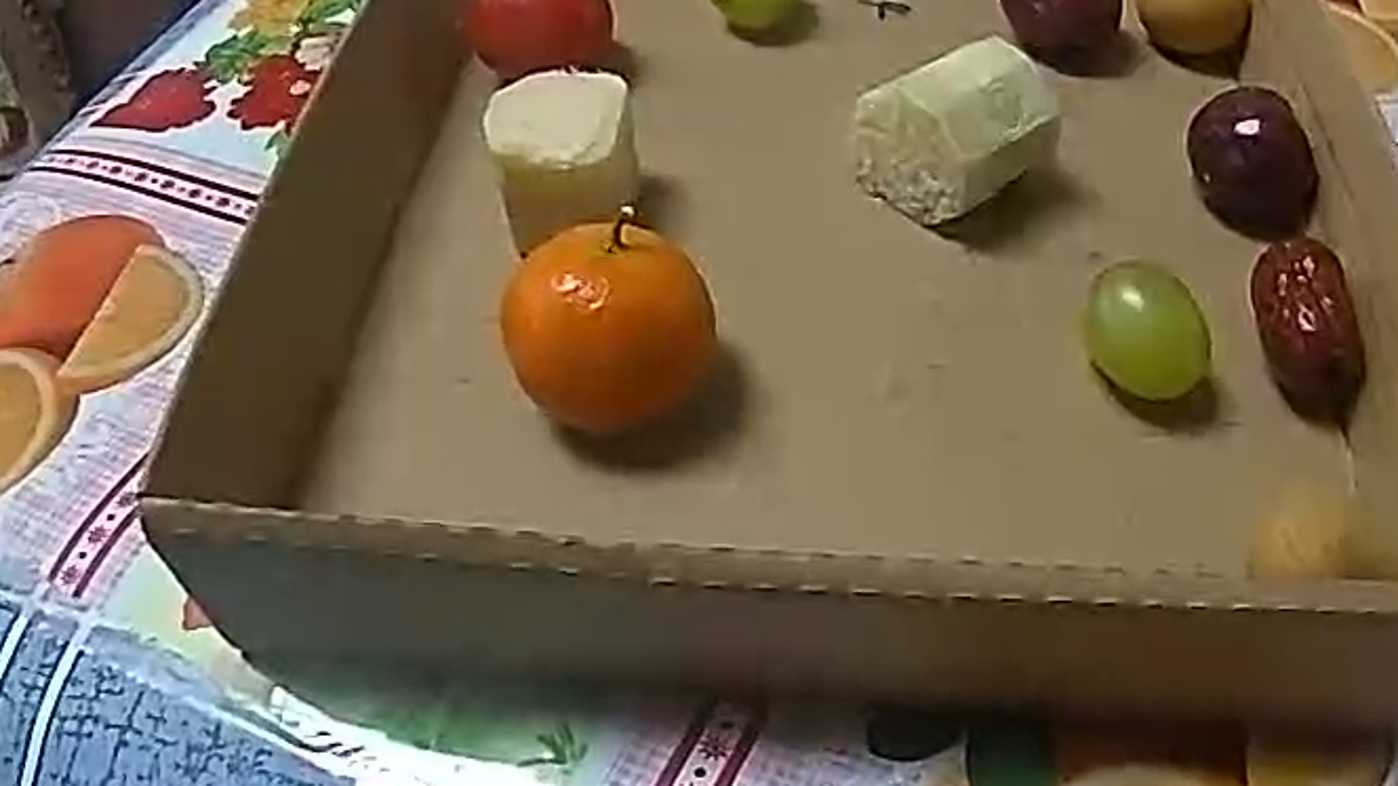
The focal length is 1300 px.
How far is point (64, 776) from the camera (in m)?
0.210
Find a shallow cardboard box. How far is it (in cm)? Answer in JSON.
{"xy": [902, 494], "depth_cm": 21.2}
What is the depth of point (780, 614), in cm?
16.9
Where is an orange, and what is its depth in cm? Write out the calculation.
Position in the image: (609, 323)
Edge pixels: (513, 374), (702, 279)
Span in the image = √((702 − 513)² + (374 − 279)²) = 212 px
Physical span ≈ 3.5 cm
Distance from the camera = focal length × physical span / span in the image = 1300 × 3.5 / 212 = 21.5 cm
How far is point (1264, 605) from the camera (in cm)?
15.1
